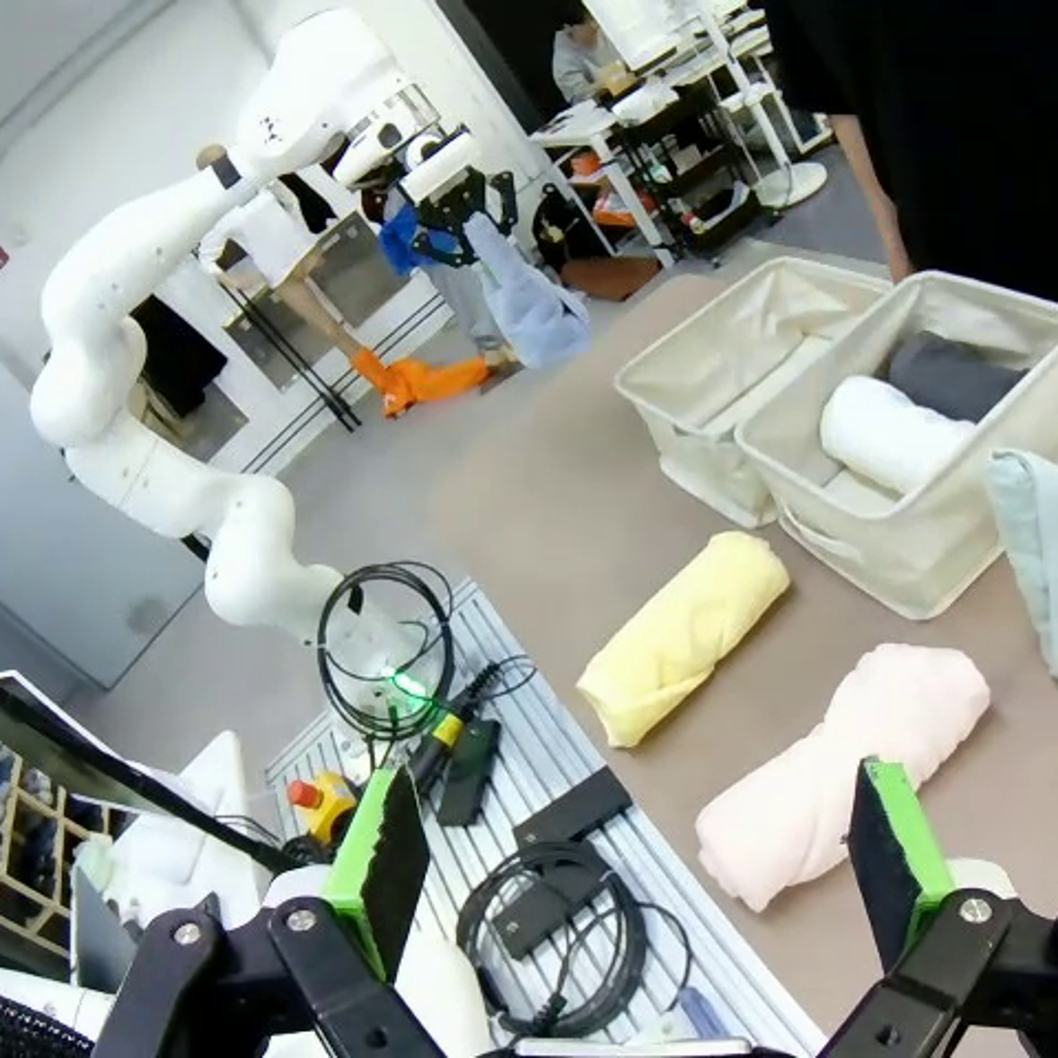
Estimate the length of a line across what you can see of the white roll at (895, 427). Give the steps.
Real size ≈ 8.5 cm
Edge pixels: (871, 479), (909, 399)
Size in pixels = √((909 - 871)² + (479 - 399)²) = 89 px
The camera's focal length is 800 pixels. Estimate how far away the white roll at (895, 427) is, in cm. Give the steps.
Distance from the camera = focal length · real size / size in pixels = 800 · 8.5 / 89 = 76.4 cm
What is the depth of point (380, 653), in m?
1.100
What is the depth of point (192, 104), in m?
3.254
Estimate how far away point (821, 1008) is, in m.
0.494
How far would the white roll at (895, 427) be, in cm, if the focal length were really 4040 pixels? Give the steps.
Distance from the camera = focal length · real size / size in pixels = 4040 · 8.5 / 89 = 385.8 cm
